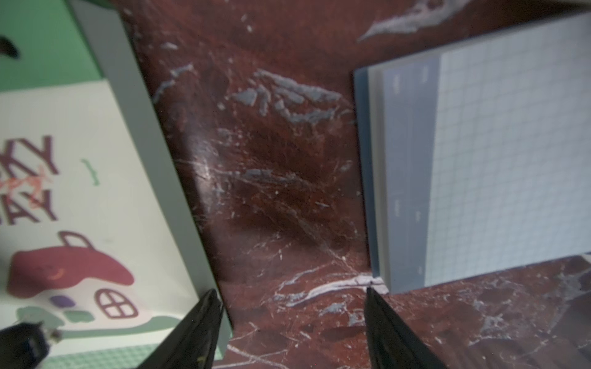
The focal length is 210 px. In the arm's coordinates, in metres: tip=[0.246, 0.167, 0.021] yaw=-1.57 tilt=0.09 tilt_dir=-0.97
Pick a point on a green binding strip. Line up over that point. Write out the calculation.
Green binding strip: pixel (56, 46)
Where the gripper would land: (290, 275)
Error right in the image ≈ -0.055 m
Error up in the image ≈ 0.092 m
Image right, in the arm's axes = (cos(yaw), sin(yaw)) = (cos(-1.57), sin(-1.57)) = (0.001, -1.000)
Image up, in the arm's axes = (-sin(yaw), cos(yaw)) = (1.000, 0.001)
Move = error right × image right + error up × image up = -0.055 × (0.001, -1.000) + 0.092 × (1.000, 0.001) = (0.092, 0.055) m
New position = tip + move = (0.246, 0.167) + (0.092, 0.055) = (0.338, 0.222) m
Length of the move = √(0.092² + 0.055²) = 0.107 m
Lined up already (within 0.02 m)? 0.107 ≥ 0.02, so no
